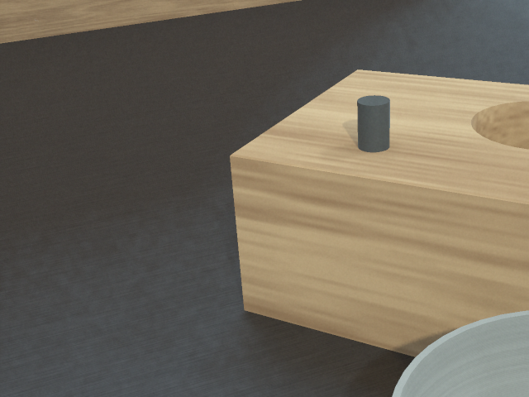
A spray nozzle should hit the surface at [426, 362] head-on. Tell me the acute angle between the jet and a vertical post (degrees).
89 degrees

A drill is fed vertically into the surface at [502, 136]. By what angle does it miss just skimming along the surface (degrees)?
0 degrees

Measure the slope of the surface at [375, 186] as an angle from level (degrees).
90 degrees

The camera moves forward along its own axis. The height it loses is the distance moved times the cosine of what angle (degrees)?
65 degrees

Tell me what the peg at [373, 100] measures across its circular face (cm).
1 centimetre

